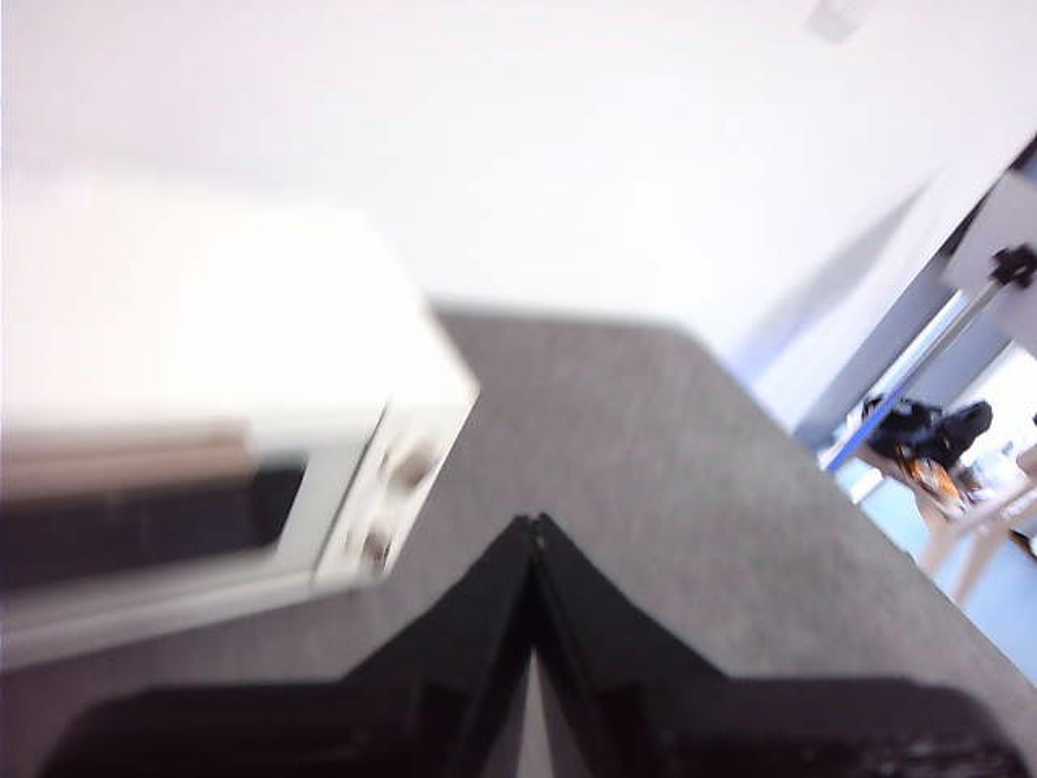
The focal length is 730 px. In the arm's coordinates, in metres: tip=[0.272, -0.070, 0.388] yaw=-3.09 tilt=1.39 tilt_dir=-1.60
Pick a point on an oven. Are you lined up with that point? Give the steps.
Oven: at (243, 440)
Where the gripper would land if lowered straight down: below the image
Offset right in the image ≈ -0.086 m
Offset up in the image ≈ 0.224 m
Image right, in the arm's axes = (cos(yaw), sin(yaw)) = (cos(-3.09), sin(-3.09)) = (-0.999, -0.052)
Image up, in the arm's axes = (-sin(yaw), cos(yaw)) = (0.052, -0.999)
Move = offset right * image right + offset up * image up = -0.086 * (-0.999, -0.052) + 0.224 * (0.052, -0.999) = (0.098, -0.219) m
Goal = tip + move = (0.272, -0.070) + (0.098, -0.219) = (0.370, -0.289) m
Length of the move = sqrt(0.098^2 + (-0.219)^2) = 0.240 m
Lined up (within 0.02 m)? 0.240 >= 0.02, so no
